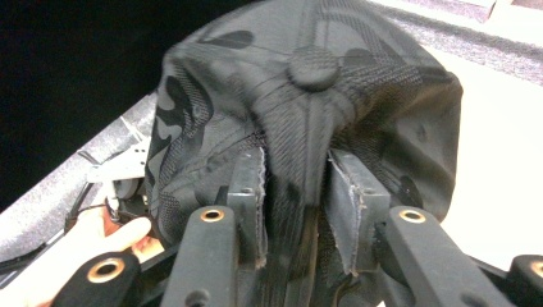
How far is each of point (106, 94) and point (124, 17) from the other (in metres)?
0.35

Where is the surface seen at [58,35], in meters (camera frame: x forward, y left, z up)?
(0.984, 0.758, 0.421)

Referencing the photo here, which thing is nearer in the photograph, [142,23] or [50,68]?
[50,68]

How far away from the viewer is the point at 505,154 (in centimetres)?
37.0

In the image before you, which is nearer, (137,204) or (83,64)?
(137,204)

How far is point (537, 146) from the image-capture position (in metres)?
0.36

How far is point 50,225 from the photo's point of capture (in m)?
1.14

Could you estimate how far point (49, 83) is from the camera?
105.5cm

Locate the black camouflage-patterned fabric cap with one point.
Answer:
(307, 108)

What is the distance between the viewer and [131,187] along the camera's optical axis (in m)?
0.29

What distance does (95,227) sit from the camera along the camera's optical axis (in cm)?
30.0

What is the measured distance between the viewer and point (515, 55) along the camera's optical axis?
3.641ft

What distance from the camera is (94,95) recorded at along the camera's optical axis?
1208 mm

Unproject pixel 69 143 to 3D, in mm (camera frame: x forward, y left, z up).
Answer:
(1259, 917, 42)

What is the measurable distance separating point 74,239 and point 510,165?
1.748 ft

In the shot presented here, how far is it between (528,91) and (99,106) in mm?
1442

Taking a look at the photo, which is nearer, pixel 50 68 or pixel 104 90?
pixel 50 68

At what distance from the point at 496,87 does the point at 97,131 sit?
1478 mm
